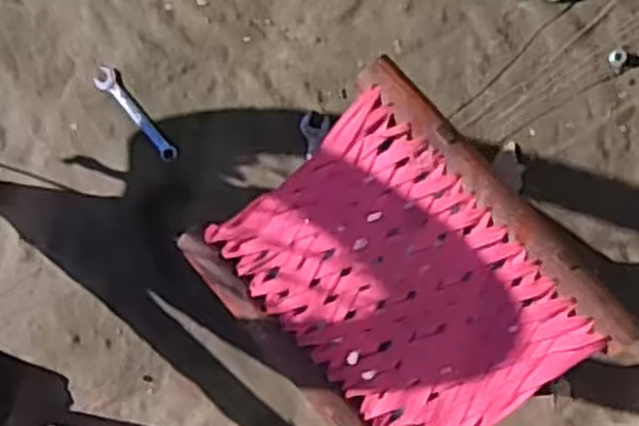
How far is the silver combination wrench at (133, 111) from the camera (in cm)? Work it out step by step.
Edges: (98, 69), (177, 156)
Physical span across the view ~ 14.9 cm
Apparent span = sqrt((177 - 98)**2 + (156 - 69)**2) = 118 px
Focal length ~ 840 px
Distance = focal length * physical span / apparent span = 840 * 14.9 / 118 = 106.1 cm
